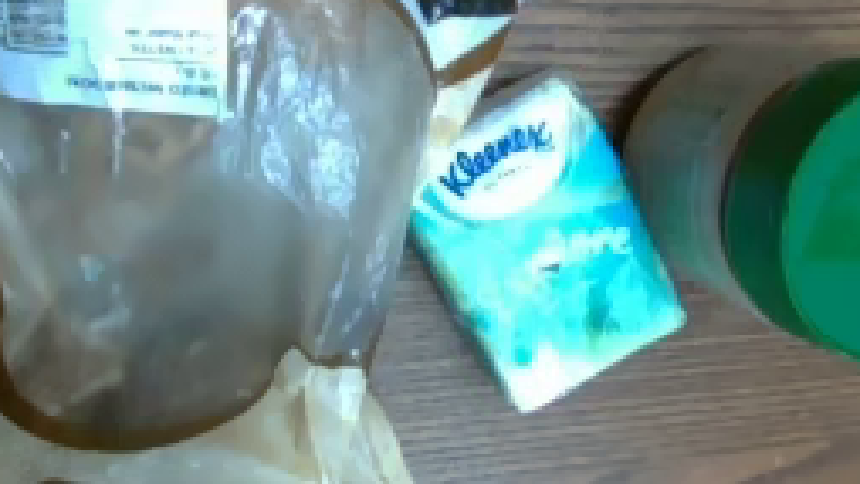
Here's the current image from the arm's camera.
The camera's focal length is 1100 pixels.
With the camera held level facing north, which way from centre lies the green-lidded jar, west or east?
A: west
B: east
B
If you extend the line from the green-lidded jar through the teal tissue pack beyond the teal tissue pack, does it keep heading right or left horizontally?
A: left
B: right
A
